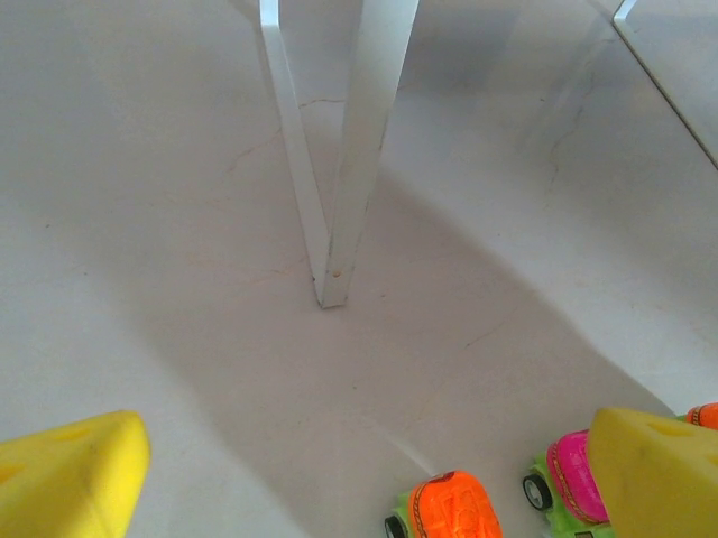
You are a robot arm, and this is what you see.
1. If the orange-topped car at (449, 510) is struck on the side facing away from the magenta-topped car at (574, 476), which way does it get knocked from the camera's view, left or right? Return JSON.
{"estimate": "right"}
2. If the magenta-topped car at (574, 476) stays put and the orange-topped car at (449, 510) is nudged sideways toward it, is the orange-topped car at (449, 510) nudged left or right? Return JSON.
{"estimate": "right"}
